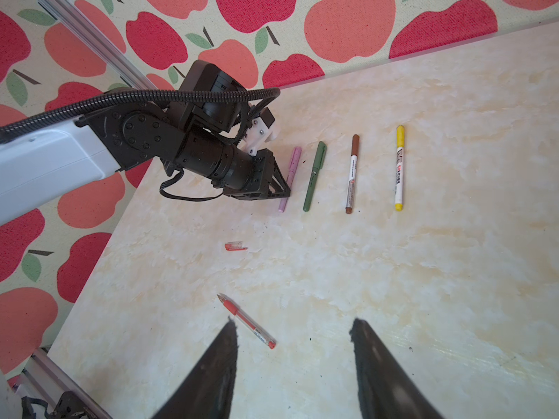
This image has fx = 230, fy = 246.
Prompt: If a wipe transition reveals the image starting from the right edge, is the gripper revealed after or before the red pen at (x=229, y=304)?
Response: before

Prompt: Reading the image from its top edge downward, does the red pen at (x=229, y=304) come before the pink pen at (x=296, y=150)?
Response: no

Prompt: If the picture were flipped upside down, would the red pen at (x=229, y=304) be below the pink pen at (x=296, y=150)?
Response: no

